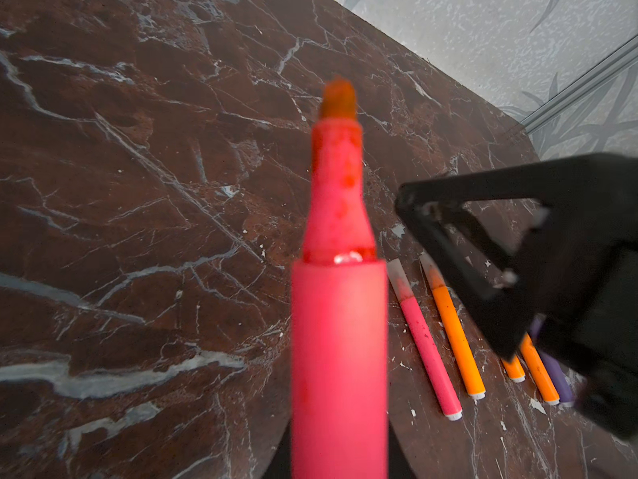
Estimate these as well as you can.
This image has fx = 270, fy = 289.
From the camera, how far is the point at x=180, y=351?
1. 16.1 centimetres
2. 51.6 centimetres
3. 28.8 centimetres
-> 1. 16.1 centimetres
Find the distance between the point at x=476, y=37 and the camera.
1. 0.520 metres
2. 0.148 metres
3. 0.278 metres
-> 1. 0.520 metres
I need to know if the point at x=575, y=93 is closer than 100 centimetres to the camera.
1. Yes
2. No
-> 1. Yes
